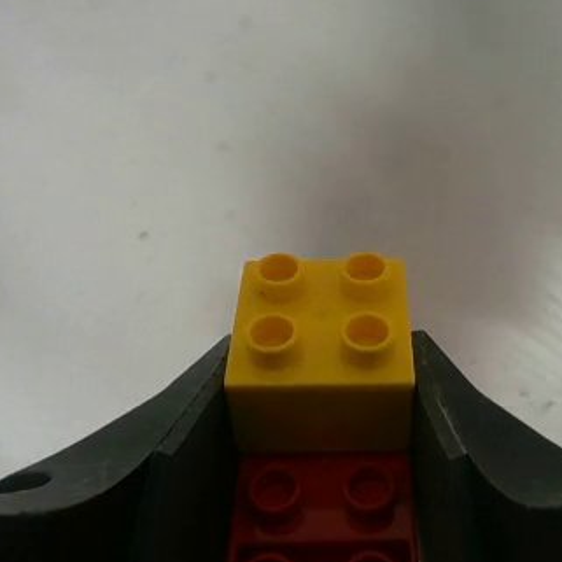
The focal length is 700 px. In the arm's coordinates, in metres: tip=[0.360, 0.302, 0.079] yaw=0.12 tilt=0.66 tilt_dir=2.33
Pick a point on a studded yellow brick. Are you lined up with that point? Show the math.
Studded yellow brick: at (319, 340)
Spot straight below the gripper: (407, 272)
Gap right in the image ≈ 0.007 m (as if seen from straight overhead; perspective puts the point's pixel left of the landing spot)
Gap up in the image ≈ 0.011 m (as if seen from straight overhead; perspective puts the point's pixel below the landing spot)
Image right, in the arm's axes = (cos(yaw), sin(yaw)) = (cos(0.12), sin(0.12)) = (0.993, 0.120)
Image up, in the arm's axes = (-sin(yaw), cos(yaw)) = (-0.120, 0.993)
Move = gap right · image right + gap up · image up = 0.007 · (0.993, 0.120) + 0.011 · (-0.120, 0.993) = (0.006, 0.012) m
Goal = tip + move = (0.360, 0.302) + (0.006, 0.012) = (0.366, 0.314) m
Length of the move = √(0.006² + 0.012²) = 0.013 m
Lined up (within 0.02 m)? 0.013 < 0.02, so yes
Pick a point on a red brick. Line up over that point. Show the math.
Red brick: at (319, 554)
Spot straight below the gripper: (407, 272)
Gap right in the image ≈ 0.016 m (as if seen from straight overhead; perspective puts the point's pixel left of the landing spot)
Gap up in the image ≈ -0.018 m
Image right, in the arm's axes = (cos(yaw), sin(yaw)) = (cos(0.12), sin(0.12)) = (0.993, 0.120)
Image up, in the arm's axes = (-sin(yaw), cos(yaw)) = (-0.120, 0.993)
Move = gap right · image right + gap up · image up = 0.016 · (0.993, 0.120) + (-0.018) · (-0.120, 0.993) = (0.018, -0.016) m
Goal = tip + move = (0.360, 0.302) + (0.018, -0.016) = (0.378, 0.286) m
Length of the move = √(0.018² + (-0.016)²) = 0.024 m
Lined up to begin with (within 0.02 m)? 0.024 ≥ 0.02, so no
